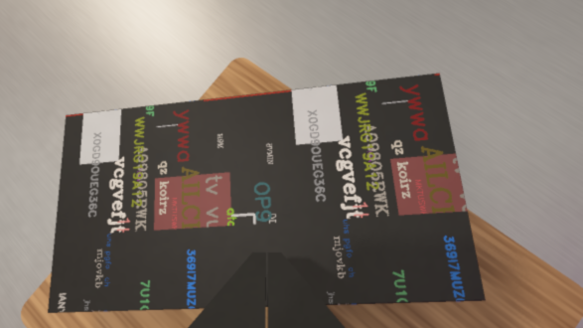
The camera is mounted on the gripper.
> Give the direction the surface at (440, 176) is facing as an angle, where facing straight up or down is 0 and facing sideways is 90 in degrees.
approximately 0 degrees
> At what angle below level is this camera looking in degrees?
approximately 77 degrees
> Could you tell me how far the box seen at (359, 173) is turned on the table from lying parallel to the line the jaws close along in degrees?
approximately 4 degrees
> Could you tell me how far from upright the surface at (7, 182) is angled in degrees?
approximately 90 degrees
